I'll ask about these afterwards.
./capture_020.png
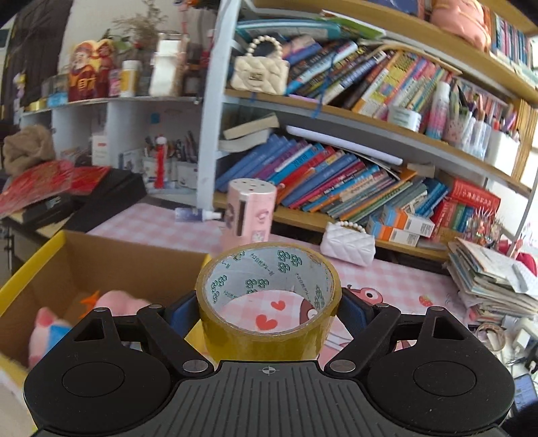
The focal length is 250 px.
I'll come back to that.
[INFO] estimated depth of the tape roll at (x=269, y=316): 37 centimeters
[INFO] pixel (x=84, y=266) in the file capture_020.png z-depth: 29 centimeters
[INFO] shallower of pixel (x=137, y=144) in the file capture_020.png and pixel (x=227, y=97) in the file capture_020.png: Pixel (x=227, y=97) in the file capture_020.png
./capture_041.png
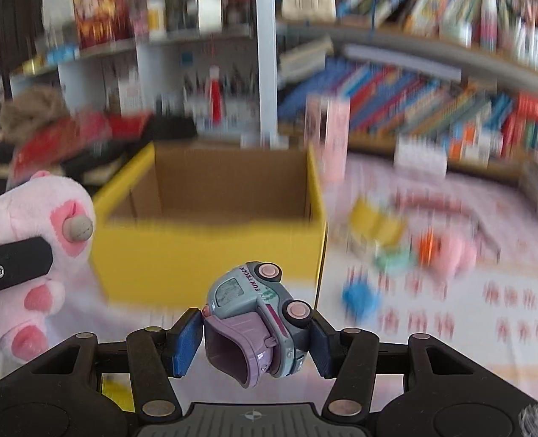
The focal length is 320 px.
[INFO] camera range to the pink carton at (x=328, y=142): 54 centimeters
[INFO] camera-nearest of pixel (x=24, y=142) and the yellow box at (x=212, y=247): The yellow box at (x=212, y=247)
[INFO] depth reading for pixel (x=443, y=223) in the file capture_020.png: 61 centimeters
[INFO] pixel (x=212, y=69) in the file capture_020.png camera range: 47 centimeters
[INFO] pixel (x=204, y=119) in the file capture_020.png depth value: 53 centimeters
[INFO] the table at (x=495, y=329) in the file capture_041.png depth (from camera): 29 centimeters
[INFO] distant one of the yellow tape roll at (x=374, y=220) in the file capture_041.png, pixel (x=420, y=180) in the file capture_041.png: Pixel (x=420, y=180) in the file capture_041.png
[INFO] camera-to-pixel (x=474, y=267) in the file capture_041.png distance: 38 centimeters
